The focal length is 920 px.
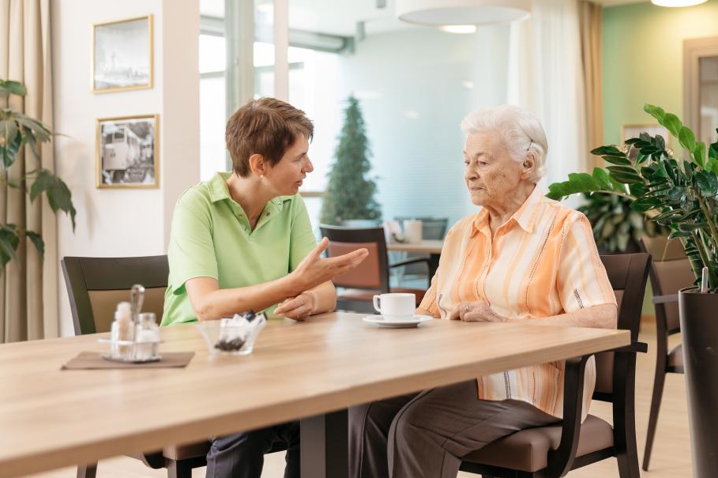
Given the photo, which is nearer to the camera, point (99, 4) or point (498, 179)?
point (498, 179)

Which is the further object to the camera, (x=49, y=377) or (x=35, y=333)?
(x=35, y=333)

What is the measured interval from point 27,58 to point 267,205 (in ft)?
9.82

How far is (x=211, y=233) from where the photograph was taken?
2.32 metres

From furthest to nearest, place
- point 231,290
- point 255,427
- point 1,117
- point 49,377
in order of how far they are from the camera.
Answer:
point 1,117 > point 231,290 > point 49,377 > point 255,427

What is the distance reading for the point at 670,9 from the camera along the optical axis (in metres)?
7.96

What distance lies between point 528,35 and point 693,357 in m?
5.53

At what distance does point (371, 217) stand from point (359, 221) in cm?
23

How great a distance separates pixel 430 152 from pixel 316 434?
6.33 metres

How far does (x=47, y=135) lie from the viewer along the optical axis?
472 cm

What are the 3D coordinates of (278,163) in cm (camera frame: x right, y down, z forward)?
(-21, -19, 237)

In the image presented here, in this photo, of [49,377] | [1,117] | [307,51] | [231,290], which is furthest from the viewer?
[307,51]

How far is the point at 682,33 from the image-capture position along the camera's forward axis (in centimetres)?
789

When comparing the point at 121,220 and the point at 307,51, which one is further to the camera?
the point at 307,51

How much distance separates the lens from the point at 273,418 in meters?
1.17

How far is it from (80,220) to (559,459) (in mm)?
3500

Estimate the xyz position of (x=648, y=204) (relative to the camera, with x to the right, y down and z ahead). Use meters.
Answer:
(0.71, -0.09, 2.27)

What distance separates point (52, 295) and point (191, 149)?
3.73 ft

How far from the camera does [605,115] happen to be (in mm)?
8304

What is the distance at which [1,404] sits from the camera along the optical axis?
1184 millimetres

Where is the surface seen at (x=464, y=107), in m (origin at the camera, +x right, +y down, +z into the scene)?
(0.88, -1.09, 7.68)

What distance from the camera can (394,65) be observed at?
7.75 meters

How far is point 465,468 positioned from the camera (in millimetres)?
2099
